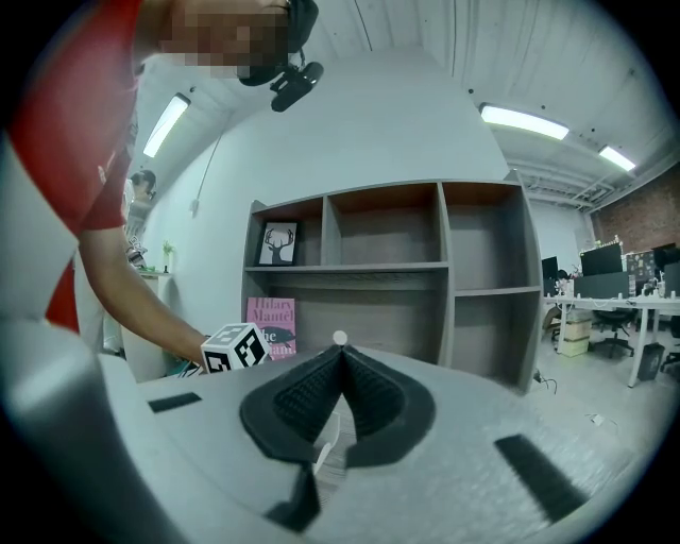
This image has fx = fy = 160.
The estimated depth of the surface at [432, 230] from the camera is 0.42 m.
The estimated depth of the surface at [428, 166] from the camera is 0.48 m.
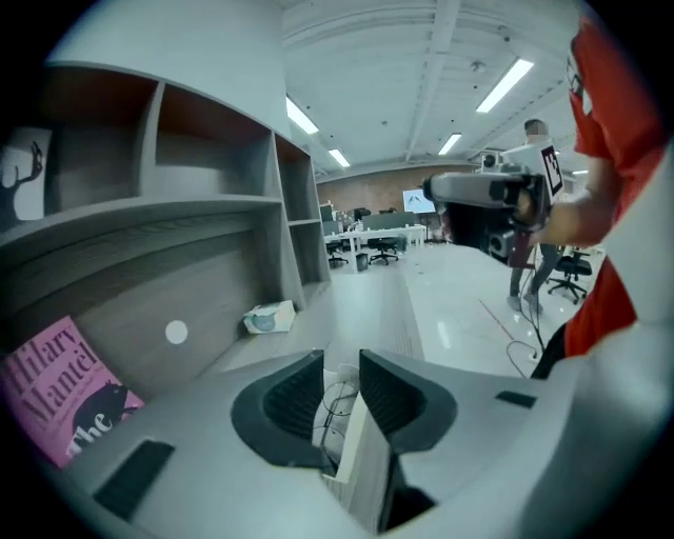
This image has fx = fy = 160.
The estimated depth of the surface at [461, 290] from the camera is 1.59 m.
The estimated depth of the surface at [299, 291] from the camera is 0.48 m.
